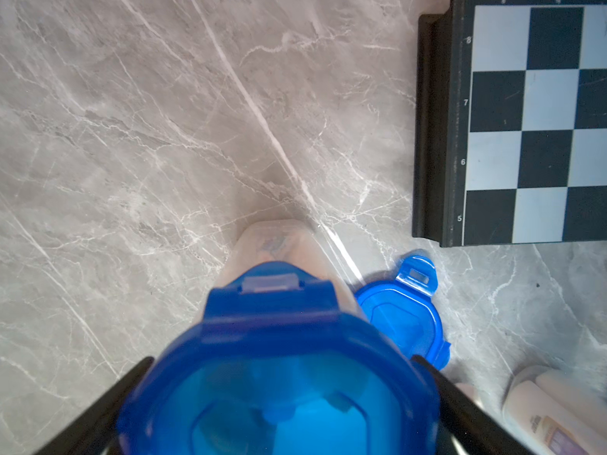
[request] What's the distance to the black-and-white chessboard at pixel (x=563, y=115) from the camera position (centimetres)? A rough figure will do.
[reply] I'd say 18 centimetres.
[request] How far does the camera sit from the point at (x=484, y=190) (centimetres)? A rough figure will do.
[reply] 18 centimetres, roughly.
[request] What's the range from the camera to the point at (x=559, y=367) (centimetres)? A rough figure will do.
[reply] Looks like 26 centimetres.
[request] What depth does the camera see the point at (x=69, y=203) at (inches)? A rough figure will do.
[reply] Roughly 7 inches from the viewpoint.
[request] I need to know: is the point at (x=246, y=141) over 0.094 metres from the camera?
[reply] Yes.
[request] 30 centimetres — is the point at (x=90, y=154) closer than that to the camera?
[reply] Yes.
